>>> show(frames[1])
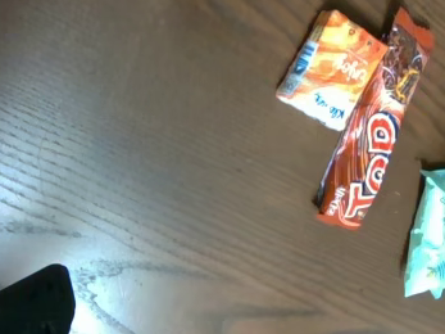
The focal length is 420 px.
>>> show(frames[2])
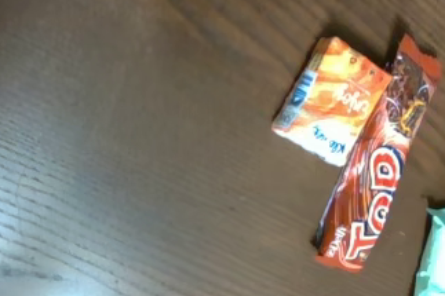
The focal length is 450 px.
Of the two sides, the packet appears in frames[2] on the right.
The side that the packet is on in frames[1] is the right.
